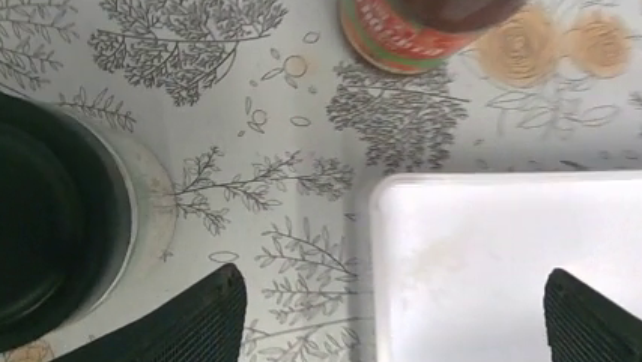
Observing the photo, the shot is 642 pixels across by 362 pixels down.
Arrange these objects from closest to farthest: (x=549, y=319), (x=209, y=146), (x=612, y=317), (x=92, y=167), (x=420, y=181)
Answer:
1. (x=612, y=317)
2. (x=549, y=319)
3. (x=92, y=167)
4. (x=420, y=181)
5. (x=209, y=146)

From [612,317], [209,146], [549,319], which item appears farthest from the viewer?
[209,146]

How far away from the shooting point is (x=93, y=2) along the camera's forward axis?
26.4 centimetres

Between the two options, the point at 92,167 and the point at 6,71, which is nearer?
the point at 92,167

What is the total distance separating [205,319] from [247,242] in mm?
147

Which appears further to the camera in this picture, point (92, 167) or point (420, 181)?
point (420, 181)

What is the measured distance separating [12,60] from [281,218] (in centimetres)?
11.7

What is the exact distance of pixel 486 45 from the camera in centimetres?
27.8

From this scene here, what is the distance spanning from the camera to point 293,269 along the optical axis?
269 millimetres

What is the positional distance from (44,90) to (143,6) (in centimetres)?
5.0

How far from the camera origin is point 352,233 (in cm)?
27.1

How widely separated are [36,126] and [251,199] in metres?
0.12

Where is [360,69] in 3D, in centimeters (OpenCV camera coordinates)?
(1.7, -4.7, 27.3)

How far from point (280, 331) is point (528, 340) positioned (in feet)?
0.35

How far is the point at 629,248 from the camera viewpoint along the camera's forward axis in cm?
28.0

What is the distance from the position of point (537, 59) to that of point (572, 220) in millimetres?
74

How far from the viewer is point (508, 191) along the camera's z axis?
27.6cm

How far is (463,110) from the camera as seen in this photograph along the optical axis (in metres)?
0.28

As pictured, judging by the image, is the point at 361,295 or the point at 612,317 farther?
the point at 361,295

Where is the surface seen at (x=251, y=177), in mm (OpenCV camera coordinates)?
(-27, -1, 268)

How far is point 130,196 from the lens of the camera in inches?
6.78

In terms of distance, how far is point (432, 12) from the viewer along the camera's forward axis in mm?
180

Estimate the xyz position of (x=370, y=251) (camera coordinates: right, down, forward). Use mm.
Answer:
(21, 30, 269)
